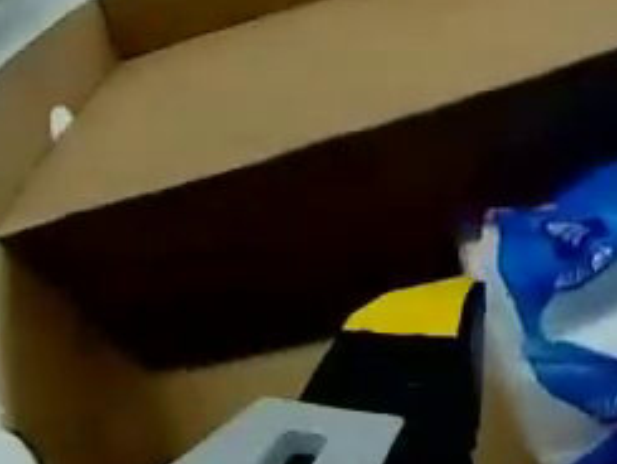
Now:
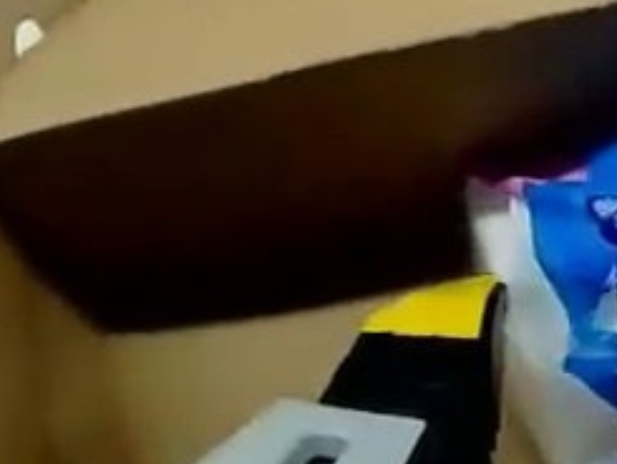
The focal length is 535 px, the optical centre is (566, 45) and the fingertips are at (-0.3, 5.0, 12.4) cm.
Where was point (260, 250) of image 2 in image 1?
[281, 291]
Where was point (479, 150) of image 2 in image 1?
[455, 195]
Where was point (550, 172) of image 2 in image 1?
[522, 206]
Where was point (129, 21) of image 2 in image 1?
[149, 101]
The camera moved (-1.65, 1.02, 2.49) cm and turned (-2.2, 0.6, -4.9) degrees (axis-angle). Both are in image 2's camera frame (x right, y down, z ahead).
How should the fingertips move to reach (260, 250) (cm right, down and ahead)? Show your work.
In image 1: (281, 291)
Lens distortion: too large to triangulate
Depth by eye: about 13.1 cm
Right of the camera: about -9.1 cm
Down from the camera: about 6.1 cm
From the fingertips = (right, down, depth) - fingertips = (-9.1, 6.1, 13.1) - (-0.3, 5.0, 12.4) = (-8.8, 1.1, 0.7) cm
Would the fingertips close on that exact spot? no
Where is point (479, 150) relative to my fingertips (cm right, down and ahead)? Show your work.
In image 1: (455, 195)
Lens distortion: too large to triangulate
Depth by eye: about 13.3 cm
Right of the camera = (x - centre x) * depth / focal length = (479 - 566) * 13.3 / 535 = -2.2 cm
Down from the camera = (y - centre y) * depth / focal length = (150 - 45) * 13.3 / 535 = 2.6 cm
From the fingertips = (right, down, depth) - fingertips = (-2.2, 2.6, 13.3) - (-0.3, 5.0, 12.4) = (-1.9, -2.4, 0.9) cm
Would the fingertips close on that exact spot? no
